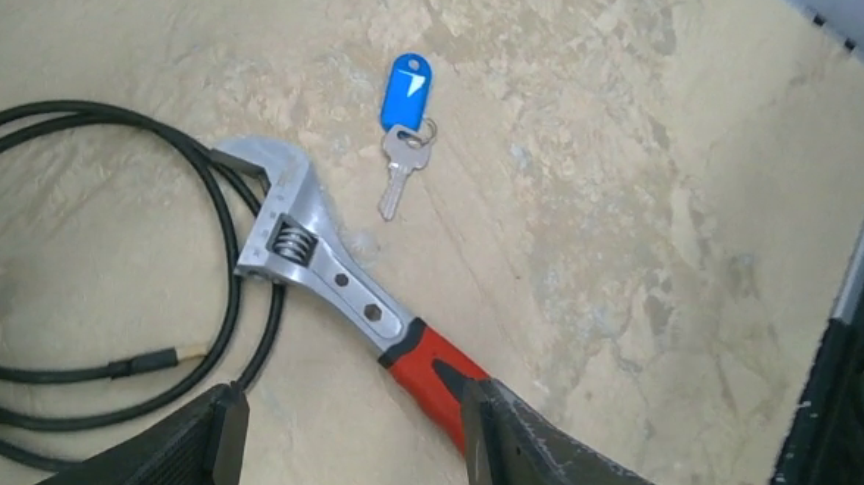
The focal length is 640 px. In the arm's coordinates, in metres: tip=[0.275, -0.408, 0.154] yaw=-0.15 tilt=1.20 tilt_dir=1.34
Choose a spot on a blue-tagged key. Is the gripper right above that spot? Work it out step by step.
Blue-tagged key: at (410, 81)
Spot straight below the gripper: (306, 448)
Offset right in the picture ≈ 0.046 m
Offset up in the picture ≈ 0.192 m
Picture right, in the arm's axes = (cos(yaw), sin(yaw)) = (cos(-0.15), sin(-0.15)) = (0.989, -0.149)
Picture up, in the arm's axes = (-sin(yaw), cos(yaw)) = (0.149, 0.989)
Move = offset right × picture right + offset up × picture up = 0.046 × (0.989, -0.149) + 0.192 × (0.149, 0.989) = (0.074, 0.183) m
Goal = tip + move = (0.275, -0.408) + (0.074, 0.183) = (0.349, -0.225) m
Length of the move = √(0.074² + 0.183²) = 0.197 m
Lined up (within 0.02 m)? 0.197 ≥ 0.02, so no
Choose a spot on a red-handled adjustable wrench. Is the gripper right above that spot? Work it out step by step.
Red-handled adjustable wrench: at (293, 254)
Spot straight below the gripper: (306, 448)
Offset right in the picture ≈ -0.012 m
Offset up in the picture ≈ 0.083 m
Picture right, in the arm's axes = (cos(yaw), sin(yaw)) = (cos(-0.15), sin(-0.15)) = (0.989, -0.149)
Picture up, in the arm's axes = (-sin(yaw), cos(yaw)) = (0.149, 0.989)
Move = offset right × picture right + offset up × picture up = -0.012 × (0.989, -0.149) + 0.083 × (0.149, 0.989) = (0.000, 0.084) m
Goal = tip + move = (0.275, -0.408) + (0.000, 0.084) = (0.275, -0.324) m
Length of the move = √(0.000² + 0.084²) = 0.084 m
Lined up (within 0.02 m)? 0.084 ≥ 0.02, so no
